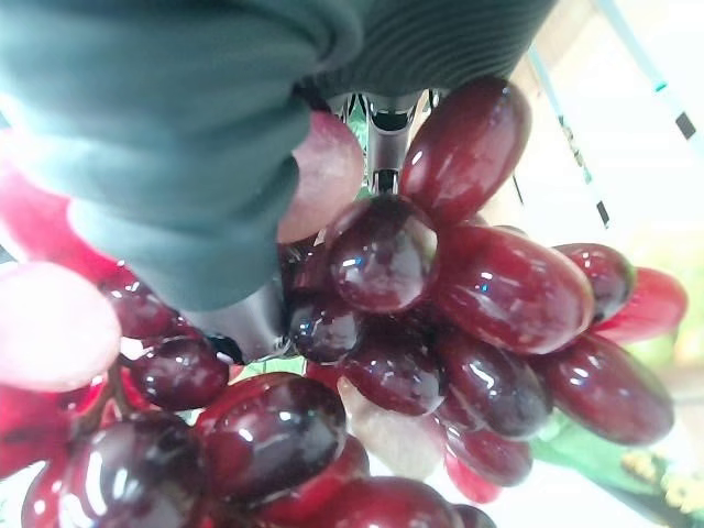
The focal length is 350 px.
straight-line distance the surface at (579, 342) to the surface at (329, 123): 7.8 centimeters.
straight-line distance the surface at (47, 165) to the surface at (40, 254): 3.6 centimeters.
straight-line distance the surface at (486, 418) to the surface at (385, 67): 8.0 centimeters.
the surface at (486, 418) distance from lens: 8.2 centimeters.
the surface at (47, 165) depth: 4.6 centimeters.
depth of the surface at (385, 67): 6.9 centimeters.
